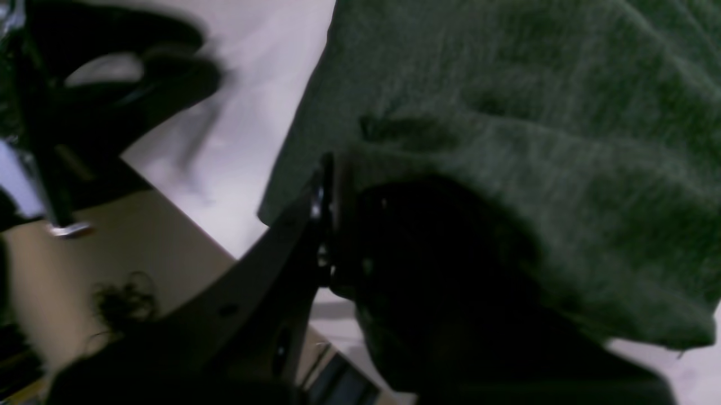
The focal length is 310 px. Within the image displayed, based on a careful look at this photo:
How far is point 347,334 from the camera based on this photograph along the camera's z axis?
22.5 centimetres

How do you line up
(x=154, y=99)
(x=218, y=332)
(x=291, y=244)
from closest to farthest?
(x=218, y=332) < (x=291, y=244) < (x=154, y=99)

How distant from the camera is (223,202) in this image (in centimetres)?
24.5

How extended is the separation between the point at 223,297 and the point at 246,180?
18.2 cm

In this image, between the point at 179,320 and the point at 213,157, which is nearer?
the point at 179,320

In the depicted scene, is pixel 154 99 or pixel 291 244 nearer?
pixel 291 244

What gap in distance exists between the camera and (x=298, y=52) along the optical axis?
189 millimetres

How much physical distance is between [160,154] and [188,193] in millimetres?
42

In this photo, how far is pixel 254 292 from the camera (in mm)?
61

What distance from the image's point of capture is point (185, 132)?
244 mm

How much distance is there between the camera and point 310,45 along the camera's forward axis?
0.609ft

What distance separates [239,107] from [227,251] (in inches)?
4.65

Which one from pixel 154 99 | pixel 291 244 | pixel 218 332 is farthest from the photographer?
pixel 154 99

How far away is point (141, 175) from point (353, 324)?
0.764 ft

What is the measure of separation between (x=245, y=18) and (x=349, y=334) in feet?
0.741

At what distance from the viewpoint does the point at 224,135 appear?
0.228 meters

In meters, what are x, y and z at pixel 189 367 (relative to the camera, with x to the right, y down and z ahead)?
(-0.025, 0.024, 0.045)

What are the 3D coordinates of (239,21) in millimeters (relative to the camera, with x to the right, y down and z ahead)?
(-80, -118, 200)

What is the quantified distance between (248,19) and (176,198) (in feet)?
0.524

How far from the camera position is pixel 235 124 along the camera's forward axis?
0.726ft

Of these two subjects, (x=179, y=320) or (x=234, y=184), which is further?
(x=234, y=184)

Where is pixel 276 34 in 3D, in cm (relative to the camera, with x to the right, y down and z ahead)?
(-5.3, -10.5, 19.2)

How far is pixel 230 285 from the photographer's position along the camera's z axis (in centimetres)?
6.4
